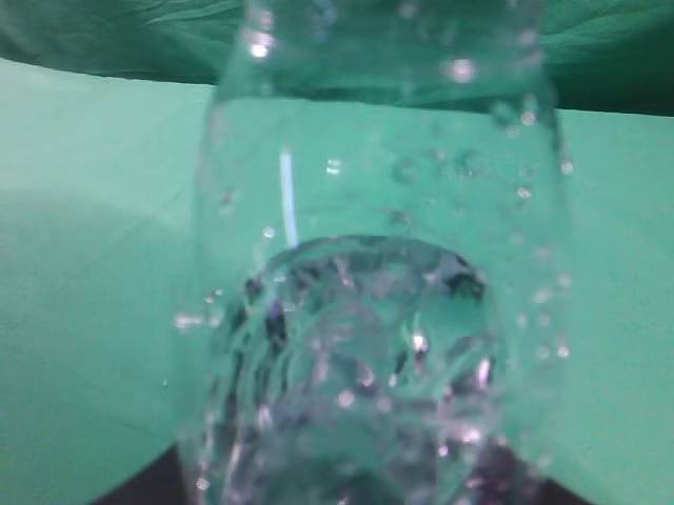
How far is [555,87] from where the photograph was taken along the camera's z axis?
419mm

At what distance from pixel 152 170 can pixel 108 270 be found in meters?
0.124

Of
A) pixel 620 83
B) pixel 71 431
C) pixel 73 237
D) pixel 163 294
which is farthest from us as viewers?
pixel 620 83

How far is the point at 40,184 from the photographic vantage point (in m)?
0.393

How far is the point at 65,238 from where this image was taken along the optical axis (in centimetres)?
32.9

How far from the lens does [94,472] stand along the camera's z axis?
7.49 inches

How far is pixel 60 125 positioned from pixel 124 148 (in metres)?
0.104

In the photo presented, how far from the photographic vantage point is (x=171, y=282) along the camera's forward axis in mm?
278

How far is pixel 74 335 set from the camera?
252mm

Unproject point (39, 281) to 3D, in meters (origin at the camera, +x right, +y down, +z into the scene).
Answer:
(-0.168, 0.027, 0.293)

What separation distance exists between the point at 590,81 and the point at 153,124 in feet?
1.227

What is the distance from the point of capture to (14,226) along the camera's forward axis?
346 mm

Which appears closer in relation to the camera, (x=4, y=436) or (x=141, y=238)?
(x=4, y=436)

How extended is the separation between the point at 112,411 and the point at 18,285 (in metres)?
0.125

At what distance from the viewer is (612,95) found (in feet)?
1.329

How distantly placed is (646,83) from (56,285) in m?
0.424

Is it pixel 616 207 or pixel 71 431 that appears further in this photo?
pixel 616 207

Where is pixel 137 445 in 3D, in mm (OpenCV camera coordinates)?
(-77, 81, 198)

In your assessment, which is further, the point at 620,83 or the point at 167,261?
the point at 620,83

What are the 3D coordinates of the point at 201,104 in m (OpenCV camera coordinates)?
(-0.136, -0.127, 0.511)

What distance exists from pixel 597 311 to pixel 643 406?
49 millimetres

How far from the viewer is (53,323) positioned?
0.261 metres

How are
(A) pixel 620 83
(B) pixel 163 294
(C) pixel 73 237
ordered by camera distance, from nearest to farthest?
(B) pixel 163 294, (C) pixel 73 237, (A) pixel 620 83
